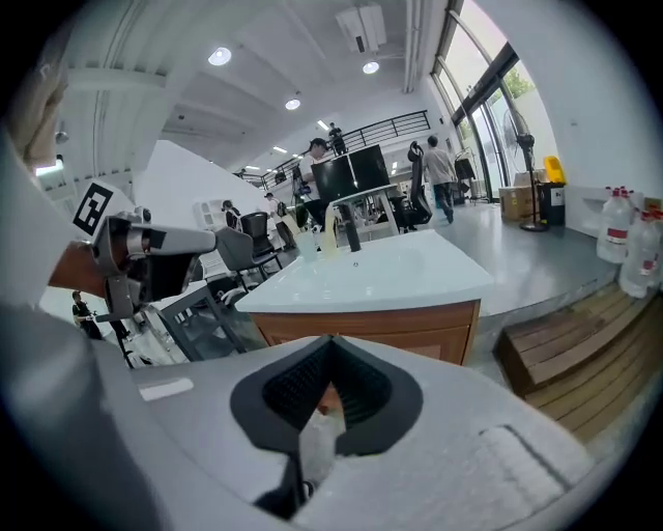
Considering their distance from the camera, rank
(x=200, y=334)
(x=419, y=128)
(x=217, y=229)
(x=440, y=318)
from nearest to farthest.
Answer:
(x=440, y=318) → (x=200, y=334) → (x=217, y=229) → (x=419, y=128)

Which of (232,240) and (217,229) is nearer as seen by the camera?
(232,240)

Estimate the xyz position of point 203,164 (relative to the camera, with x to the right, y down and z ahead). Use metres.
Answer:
(-3.214, -2.414, 2.874)

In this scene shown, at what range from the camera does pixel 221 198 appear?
3.309m

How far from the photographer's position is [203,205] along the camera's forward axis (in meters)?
2.771

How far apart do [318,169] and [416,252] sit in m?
1.519

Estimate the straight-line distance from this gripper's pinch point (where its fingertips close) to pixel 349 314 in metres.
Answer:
0.208

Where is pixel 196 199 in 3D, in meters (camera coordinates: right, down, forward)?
(-2.969, -1.340, 2.650)

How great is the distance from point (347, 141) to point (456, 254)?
6.880 m

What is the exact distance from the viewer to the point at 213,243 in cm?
16.0

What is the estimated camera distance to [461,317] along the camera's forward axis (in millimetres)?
229

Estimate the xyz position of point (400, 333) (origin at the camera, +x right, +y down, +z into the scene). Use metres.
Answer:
(0.137, 0.146, 0.283)

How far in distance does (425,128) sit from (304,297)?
22.895ft

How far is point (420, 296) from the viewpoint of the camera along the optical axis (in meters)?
0.226

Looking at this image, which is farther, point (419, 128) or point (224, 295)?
point (419, 128)

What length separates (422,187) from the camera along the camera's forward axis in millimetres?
1318

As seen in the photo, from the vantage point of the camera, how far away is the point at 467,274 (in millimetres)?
223

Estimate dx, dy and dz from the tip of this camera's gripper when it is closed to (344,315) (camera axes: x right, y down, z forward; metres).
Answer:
(0.032, 0.059, 0.202)

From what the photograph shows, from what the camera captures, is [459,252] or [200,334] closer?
[459,252]

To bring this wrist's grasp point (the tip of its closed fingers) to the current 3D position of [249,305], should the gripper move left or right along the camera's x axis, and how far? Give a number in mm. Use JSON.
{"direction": "left", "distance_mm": 221}

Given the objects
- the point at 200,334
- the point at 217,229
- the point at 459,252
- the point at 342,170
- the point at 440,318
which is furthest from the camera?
the point at 217,229

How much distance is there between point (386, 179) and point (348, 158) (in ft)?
1.525

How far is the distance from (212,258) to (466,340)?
6.631ft

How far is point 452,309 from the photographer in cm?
23.0

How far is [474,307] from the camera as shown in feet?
0.699

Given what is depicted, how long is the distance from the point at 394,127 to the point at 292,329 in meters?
6.956

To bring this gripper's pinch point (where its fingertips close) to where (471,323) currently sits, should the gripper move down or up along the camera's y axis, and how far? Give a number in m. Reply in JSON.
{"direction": "down", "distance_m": 0.064}
